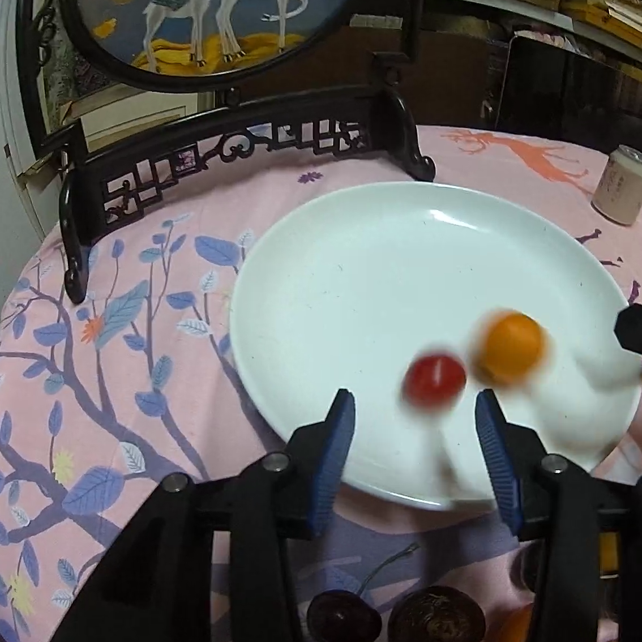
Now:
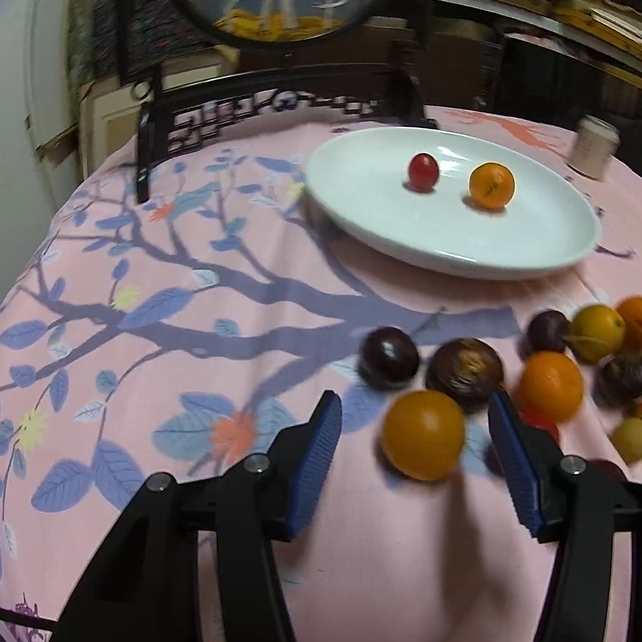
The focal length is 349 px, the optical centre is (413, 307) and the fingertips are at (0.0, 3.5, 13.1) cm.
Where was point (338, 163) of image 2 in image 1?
[291, 254]
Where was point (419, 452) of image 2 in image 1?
out of view
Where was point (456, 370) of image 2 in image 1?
[423, 636]
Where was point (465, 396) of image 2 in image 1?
out of view
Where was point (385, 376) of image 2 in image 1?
out of view
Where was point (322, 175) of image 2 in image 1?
[267, 279]
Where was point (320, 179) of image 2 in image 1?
[262, 287]
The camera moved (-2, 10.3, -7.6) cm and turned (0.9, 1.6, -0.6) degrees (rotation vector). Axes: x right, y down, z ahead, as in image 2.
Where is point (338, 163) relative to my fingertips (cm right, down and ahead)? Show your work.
Match in image 1: (291, 254)
Lens distortion: too large to triangulate
Estimated depth ≈ 29.4 cm
Right of the camera ≈ -6.8 cm
Down from the camera ≈ -13.2 cm
From the fingertips = (right, down, depth) - fingertips = (-6.8, -13.2, 29.4) - (0.0, 3.5, 13.1) = (-6.8, -16.7, 16.3) cm
Between the fingers? no
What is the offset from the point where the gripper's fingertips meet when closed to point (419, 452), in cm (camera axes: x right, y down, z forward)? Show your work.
Match in image 1: out of view, so can't triangulate
Estimated depth ≈ 12.4 cm
Right of the camera ≈ 0.2 cm
Down from the camera ≈ 5.5 cm
From the fingertips = (right, down, depth) - fingertips = (0.2, 5.5, 12.4) - (0.0, 3.5, 13.1) = (0.2, 2.0, -0.7) cm
Between the fingers? maybe
